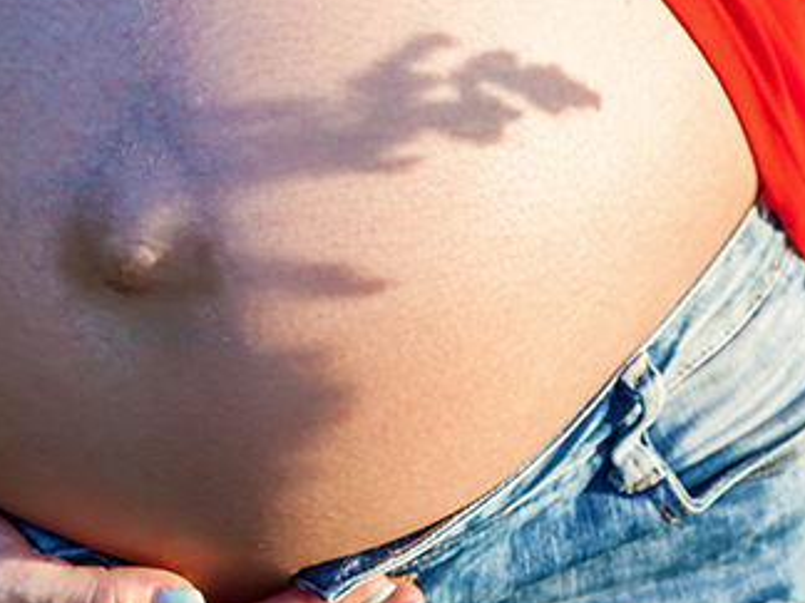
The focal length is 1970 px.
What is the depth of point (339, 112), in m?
0.632
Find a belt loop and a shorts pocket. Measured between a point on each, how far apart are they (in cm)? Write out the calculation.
Belt loop: at (637, 428), depth ≈ 68.7 cm
Shorts pocket: at (734, 408), depth ≈ 70.3 cm
Gap in the image plane ≈ 3.8 cm
Depth gap = 70.3 − 68.7 = 1.6 cm
Distance = √(gap in the image plane² + depth gap²) = √(3.8² + 1.6²) = 4.1 cm
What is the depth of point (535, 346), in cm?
65.4
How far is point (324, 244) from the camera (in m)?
0.632
